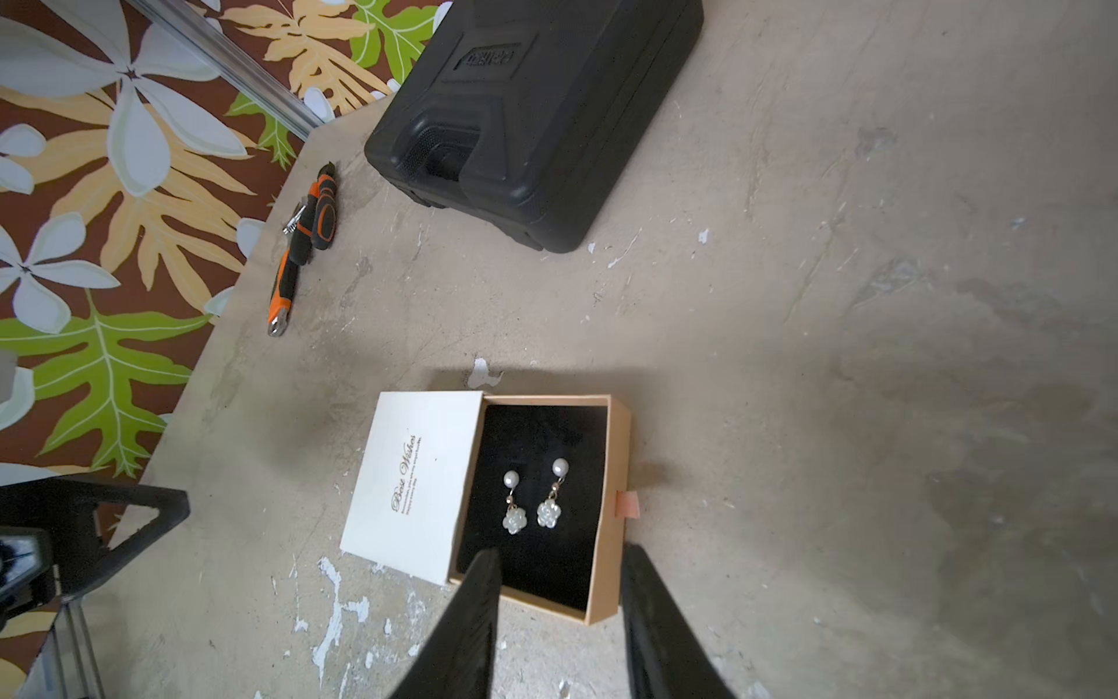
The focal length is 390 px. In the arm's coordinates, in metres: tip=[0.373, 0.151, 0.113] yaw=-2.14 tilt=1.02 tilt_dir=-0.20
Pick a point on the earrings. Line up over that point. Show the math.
Earrings: pixel (550, 515)
Spot straight below the gripper: (675, 566)
Gap right in the image ≈ -0.049 m
Gap up in the image ≈ 0.020 m
Image right, in the arm's axes = (cos(yaw), sin(yaw)) = (cos(-2.14), sin(-2.14)) = (-0.539, -0.842)
Image up, in the arm's axes = (-sin(yaw), cos(yaw)) = (0.842, -0.539)
Move = gap right × image right + gap up × image up = -0.049 × (-0.539, -0.842) + 0.020 × (0.842, -0.539) = (0.043, 0.030) m
New position = tip + move = (0.373, 0.151) + (0.043, 0.030) = (0.416, 0.181) m
Length of the move = √(0.043² + 0.030²) = 0.052 m
Lined up before the move (within 0.02 m)? 0.052 ≥ 0.02, so no
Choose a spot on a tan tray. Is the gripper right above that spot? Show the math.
Tan tray: pixel (611, 515)
Spot straight below the gripper: (675, 566)
Gap right in the image ≈ -0.019 m
Gap up in the image ≈ 0.018 m
Image right, in the arm's axes = (cos(yaw), sin(yaw)) = (cos(-2.14), sin(-2.14)) = (-0.539, -0.842)
Image up, in the arm's axes = (-sin(yaw), cos(yaw)) = (0.842, -0.539)
Move = gap right × image right + gap up × image up = -0.019 × (-0.539, -0.842) + 0.018 × (0.842, -0.539) = (0.025, 0.006) m
New position = tip + move = (0.373, 0.151) + (0.025, 0.006) = (0.398, 0.157) m
Length of the move = √(0.025² + 0.006²) = 0.026 m
Lined up (within 0.02 m)? 0.026 ≥ 0.02, so no
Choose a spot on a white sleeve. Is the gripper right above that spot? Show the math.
White sleeve: pixel (411, 484)
Spot straight below the gripper: (675, 566)
Gap right in the image ≈ -0.133 m
Gap up in the image ≈ 0.036 m
Image right, in the arm's axes = (cos(yaw), sin(yaw)) = (cos(-2.14), sin(-2.14)) = (-0.539, -0.842)
Image up, in the arm's axes = (-sin(yaw), cos(yaw)) = (0.842, -0.539)
Move = gap right × image right + gap up × image up = -0.133 × (-0.539, -0.842) + 0.036 × (0.842, -0.539) = (0.102, 0.093) m
New position = tip + move = (0.373, 0.151) + (0.102, 0.093) = (0.475, 0.244) m
Length of the move = √(0.102² + 0.093²) = 0.138 m
Lined up (within 0.02 m)? 0.138 ≥ 0.02, so no
